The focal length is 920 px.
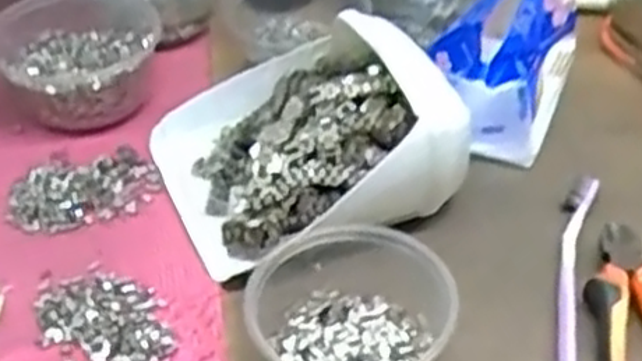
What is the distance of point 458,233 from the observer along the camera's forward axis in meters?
0.59

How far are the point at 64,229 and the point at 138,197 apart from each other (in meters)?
0.05

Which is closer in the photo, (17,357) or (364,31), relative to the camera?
(17,357)

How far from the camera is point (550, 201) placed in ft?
1.95

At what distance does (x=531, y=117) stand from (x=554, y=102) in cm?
6.4

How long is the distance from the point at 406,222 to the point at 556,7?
0.683ft

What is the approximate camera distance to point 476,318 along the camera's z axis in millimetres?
525

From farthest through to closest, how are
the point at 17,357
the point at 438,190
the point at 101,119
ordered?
1. the point at 101,119
2. the point at 438,190
3. the point at 17,357

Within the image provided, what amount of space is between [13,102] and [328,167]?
0.22m

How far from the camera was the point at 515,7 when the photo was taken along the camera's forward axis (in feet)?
2.04

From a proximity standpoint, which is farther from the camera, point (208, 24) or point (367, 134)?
point (208, 24)

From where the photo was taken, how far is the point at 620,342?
49.0 centimetres

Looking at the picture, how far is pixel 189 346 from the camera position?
0.50m

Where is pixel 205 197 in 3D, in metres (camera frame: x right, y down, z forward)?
(-0.072, 0.011, 0.586)

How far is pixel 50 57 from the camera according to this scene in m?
0.66

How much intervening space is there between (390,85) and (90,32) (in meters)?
0.23

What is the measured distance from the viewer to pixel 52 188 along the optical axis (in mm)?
582

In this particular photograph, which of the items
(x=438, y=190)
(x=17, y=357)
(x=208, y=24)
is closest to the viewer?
(x=17, y=357)

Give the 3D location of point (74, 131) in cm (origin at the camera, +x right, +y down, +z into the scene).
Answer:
(-16.5, -3.3, 62.8)

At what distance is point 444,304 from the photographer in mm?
496

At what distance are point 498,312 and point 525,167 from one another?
13.0 centimetres

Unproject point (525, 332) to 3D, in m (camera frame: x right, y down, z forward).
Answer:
(0.115, 0.086, 0.515)

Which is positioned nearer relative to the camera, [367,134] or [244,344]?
[244,344]
